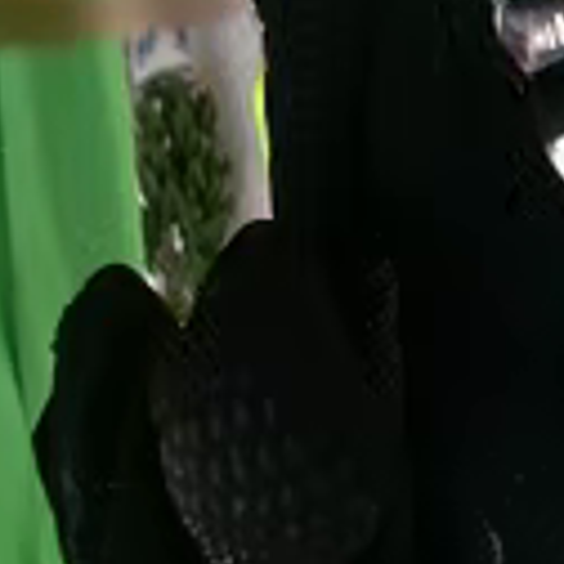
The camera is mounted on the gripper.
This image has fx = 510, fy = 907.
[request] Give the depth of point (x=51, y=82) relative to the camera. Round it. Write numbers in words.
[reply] One hundred twenty-three centimetres
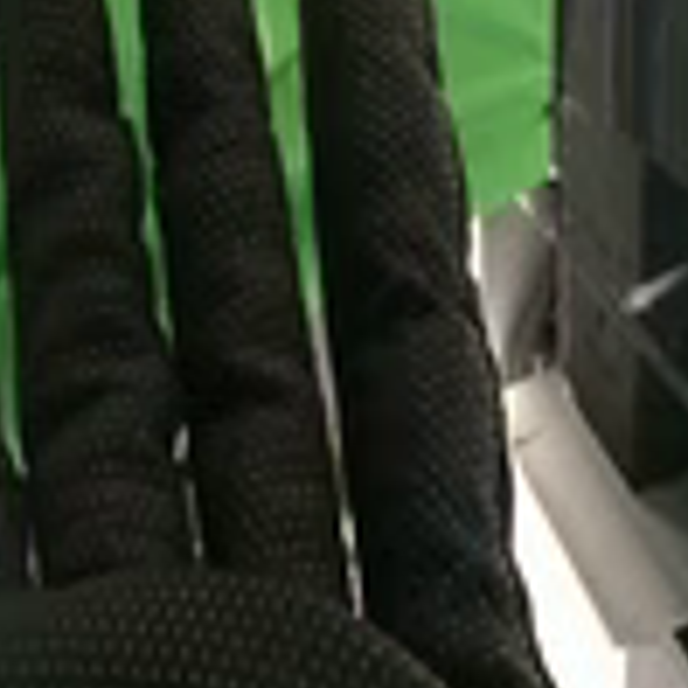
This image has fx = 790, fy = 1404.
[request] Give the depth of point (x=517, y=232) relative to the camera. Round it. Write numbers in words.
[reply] Four hundred sixty-seven centimetres
